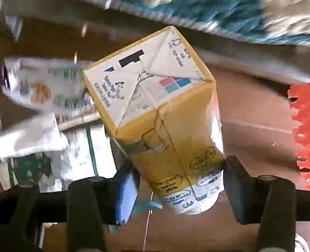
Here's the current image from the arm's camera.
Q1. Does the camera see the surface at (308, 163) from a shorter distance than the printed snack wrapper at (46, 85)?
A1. yep

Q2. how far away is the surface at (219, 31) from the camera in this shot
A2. around 34.1cm

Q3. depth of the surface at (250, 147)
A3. around 55.5cm

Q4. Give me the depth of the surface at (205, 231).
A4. around 53.0cm

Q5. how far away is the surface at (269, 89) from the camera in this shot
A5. around 57.6cm

